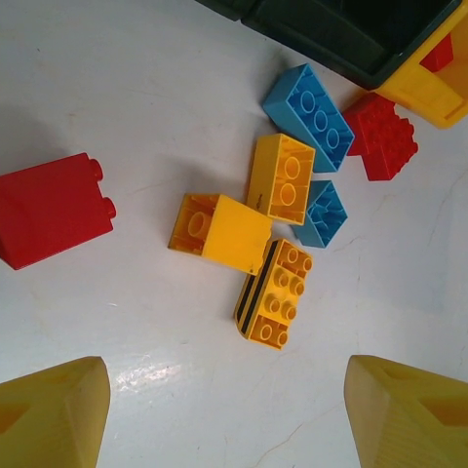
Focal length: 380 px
Prompt: Is `depth(the smooth red lego at [47, 209]) - depth(the blue brick at [298, 104])` negative or positive?
Response: negative

Prompt: Would it be incorrect to say the blue brick at [298, 104] sits farther from the lens than the smooth red lego at [47, 209]?
Response: no

Prompt: Pushing the blue brick at [298, 104] in a straight line until it touches the smooth red lego at [47, 209]: which way does the blue brick at [298, 104] travel in the camera's view, right or left?
Response: left

Prompt: Viewed upside down, would the blue brick at [298, 104] look higher in the photo than the smooth red lego at [47, 209]?
Response: no

Prompt: Copying the photo's arrangement of the smooth red lego at [47, 209] and the blue brick at [298, 104] onto a shelf, which side would the smooth red lego at [47, 209] occupy, right or left?
Response: left

